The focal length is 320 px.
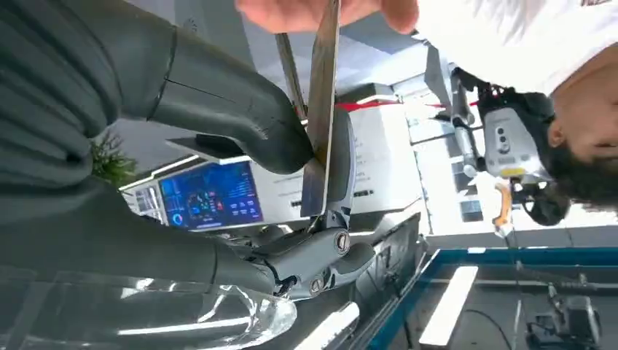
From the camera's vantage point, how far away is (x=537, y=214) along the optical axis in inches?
64.02

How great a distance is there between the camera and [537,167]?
1480mm

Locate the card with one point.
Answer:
(321, 109)

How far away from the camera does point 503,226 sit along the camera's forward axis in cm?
159.3

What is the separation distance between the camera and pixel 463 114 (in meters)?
1.791

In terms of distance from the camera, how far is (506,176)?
1600 millimetres
